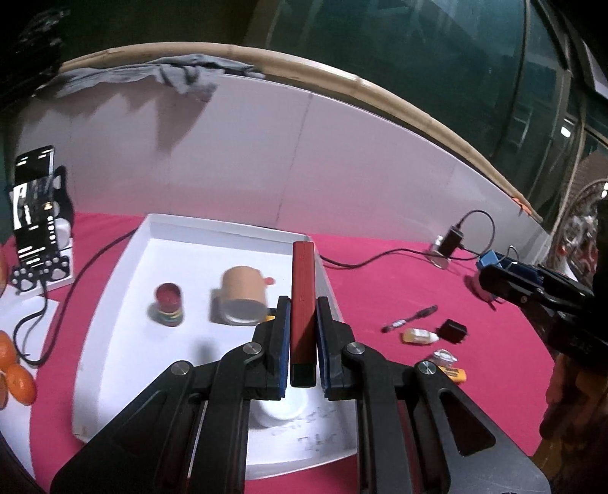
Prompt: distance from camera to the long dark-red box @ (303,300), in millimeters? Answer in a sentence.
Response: The long dark-red box @ (303,300) lies at roughly 112 millimeters from the camera.

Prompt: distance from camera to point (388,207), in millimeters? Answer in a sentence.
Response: Point (388,207) lies at roughly 473 millimeters from the camera.

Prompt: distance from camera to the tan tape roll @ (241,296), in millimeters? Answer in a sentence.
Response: The tan tape roll @ (241,296) lies at roughly 222 millimeters from the camera.

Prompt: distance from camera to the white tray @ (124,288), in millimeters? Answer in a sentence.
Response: The white tray @ (124,288) lies at roughly 215 millimeters from the camera.

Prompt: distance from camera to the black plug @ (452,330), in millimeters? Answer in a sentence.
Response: The black plug @ (452,330) lies at roughly 299 millimeters from the camera.

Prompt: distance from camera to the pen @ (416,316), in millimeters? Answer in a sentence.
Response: The pen @ (416,316) lies at roughly 332 millimeters from the camera.

